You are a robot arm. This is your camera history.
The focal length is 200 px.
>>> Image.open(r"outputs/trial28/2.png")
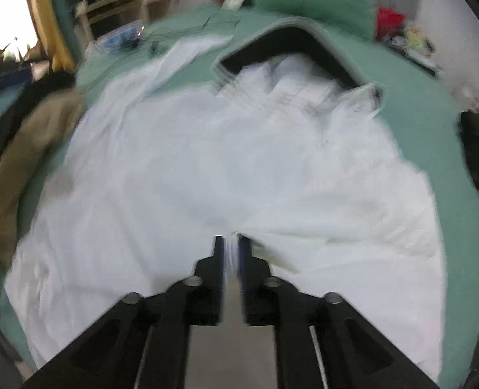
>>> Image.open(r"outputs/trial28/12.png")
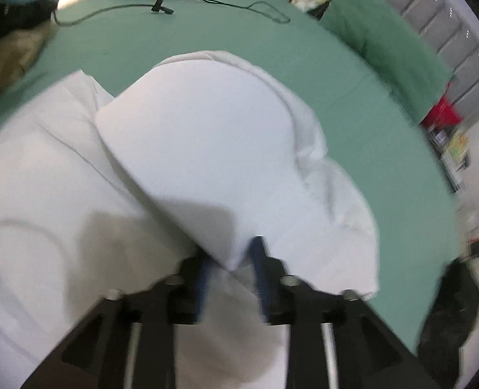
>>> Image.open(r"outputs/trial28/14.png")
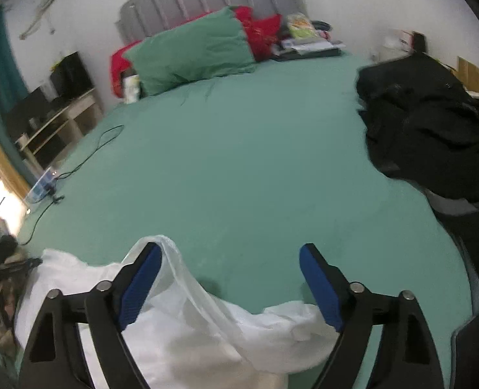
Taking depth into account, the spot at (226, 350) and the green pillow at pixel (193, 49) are 101.8 centimeters apart.
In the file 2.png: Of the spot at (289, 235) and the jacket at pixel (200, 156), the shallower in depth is the spot at (289, 235).
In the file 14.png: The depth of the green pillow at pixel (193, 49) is 72.6 centimeters.
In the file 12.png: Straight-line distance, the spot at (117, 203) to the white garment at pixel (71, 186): 4.5 centimeters.
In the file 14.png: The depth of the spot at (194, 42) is 70.5 centimeters.
